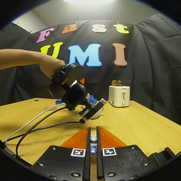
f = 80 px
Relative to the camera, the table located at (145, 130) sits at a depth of 8 in.
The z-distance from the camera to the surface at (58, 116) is 15 in.
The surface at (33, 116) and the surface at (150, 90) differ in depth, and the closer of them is the surface at (33, 116).
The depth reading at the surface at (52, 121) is 13 in.
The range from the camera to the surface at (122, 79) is 29 in.
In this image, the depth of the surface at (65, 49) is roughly 29 in.
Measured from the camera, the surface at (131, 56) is 28 in away.
